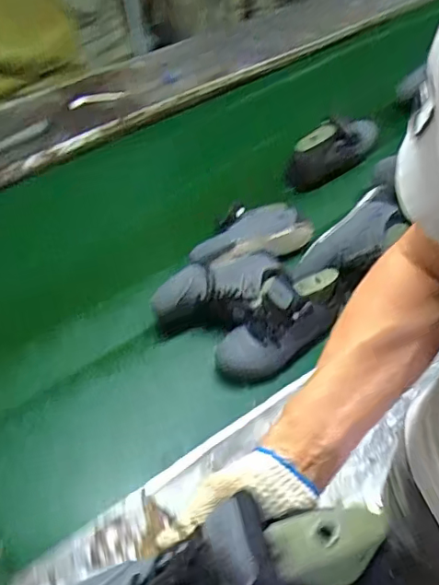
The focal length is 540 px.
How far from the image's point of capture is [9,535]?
2.656ft

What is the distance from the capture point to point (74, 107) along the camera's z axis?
51.54 inches

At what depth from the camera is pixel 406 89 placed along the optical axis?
4.070 ft

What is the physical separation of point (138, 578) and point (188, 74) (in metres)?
1.271

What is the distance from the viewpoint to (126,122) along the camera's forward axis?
129.6 centimetres

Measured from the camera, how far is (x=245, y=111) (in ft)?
4.733

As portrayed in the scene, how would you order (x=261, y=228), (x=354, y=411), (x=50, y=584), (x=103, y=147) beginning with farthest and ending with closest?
1. (x=103, y=147)
2. (x=261, y=228)
3. (x=50, y=584)
4. (x=354, y=411)

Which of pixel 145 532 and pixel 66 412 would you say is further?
pixel 66 412

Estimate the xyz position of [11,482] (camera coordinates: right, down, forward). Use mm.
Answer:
(-331, 302, 837)

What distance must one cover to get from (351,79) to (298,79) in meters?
0.219

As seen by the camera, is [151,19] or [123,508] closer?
[123,508]

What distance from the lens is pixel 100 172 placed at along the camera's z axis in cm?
131.2

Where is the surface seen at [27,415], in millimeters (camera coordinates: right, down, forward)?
(-324, 206, 890)

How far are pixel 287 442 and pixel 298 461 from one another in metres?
0.018

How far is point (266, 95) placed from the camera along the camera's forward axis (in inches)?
57.38

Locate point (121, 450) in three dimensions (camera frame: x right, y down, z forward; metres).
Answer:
(-0.169, 0.272, 0.909)

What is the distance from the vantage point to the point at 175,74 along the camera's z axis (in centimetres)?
138.1

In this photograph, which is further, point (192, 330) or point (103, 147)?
point (103, 147)

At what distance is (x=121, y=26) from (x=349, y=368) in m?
2.061

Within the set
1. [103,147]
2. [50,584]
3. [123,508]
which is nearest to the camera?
[50,584]

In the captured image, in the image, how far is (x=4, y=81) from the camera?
171.0cm

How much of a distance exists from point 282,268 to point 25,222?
0.583 m

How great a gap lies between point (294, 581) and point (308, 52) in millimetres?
1457
